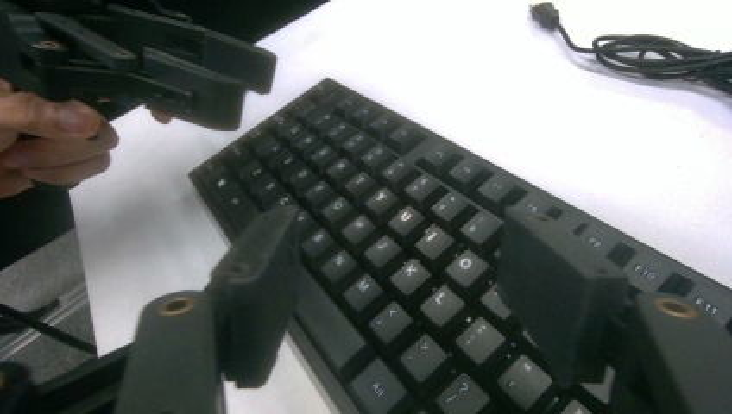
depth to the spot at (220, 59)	21.3 cm
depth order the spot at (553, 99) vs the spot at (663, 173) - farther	the spot at (553, 99)
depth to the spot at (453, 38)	31.7 cm
